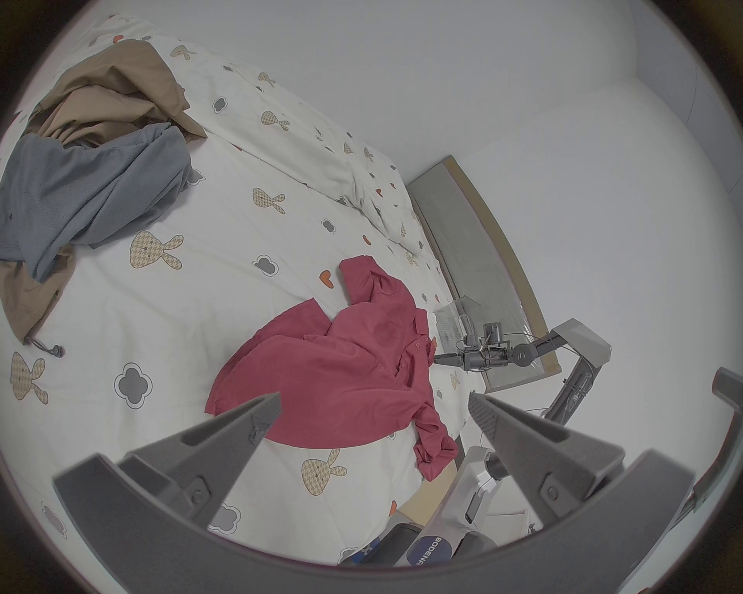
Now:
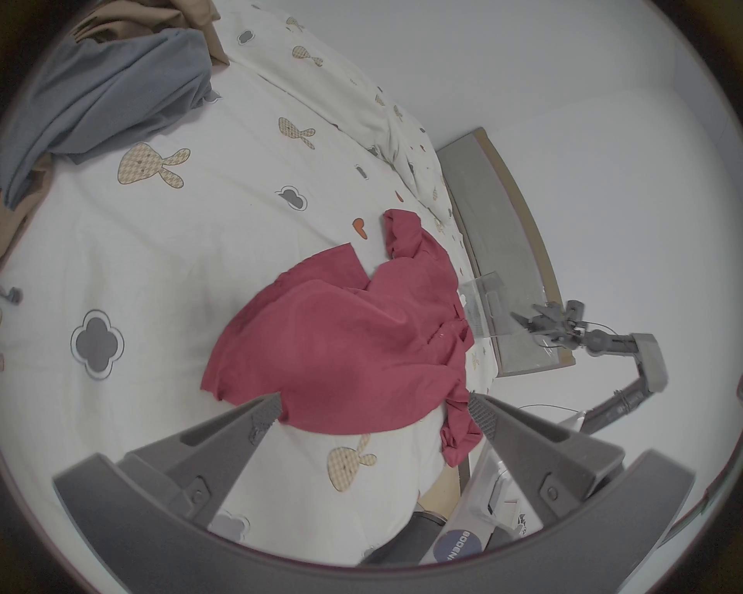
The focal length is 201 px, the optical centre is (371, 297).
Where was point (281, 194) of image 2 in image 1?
[256, 263]
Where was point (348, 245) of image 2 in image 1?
[312, 299]
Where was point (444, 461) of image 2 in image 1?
[421, 475]
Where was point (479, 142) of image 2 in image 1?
[448, 170]
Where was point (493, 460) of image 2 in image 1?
[472, 474]
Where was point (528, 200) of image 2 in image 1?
[500, 220]
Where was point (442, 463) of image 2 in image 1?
[420, 477]
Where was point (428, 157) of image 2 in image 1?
[398, 194]
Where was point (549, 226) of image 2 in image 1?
[522, 242]
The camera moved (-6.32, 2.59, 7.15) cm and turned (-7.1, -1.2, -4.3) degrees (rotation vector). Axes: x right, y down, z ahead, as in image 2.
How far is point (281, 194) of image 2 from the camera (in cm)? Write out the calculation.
Same point in image 1: (256, 263)
Lens distortion: too large to triangulate
Depth ≈ 23.7 cm
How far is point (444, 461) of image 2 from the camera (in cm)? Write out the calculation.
Same point in image 1: (421, 475)
Lens distortion: too large to triangulate
Depth ≈ 35.8 cm
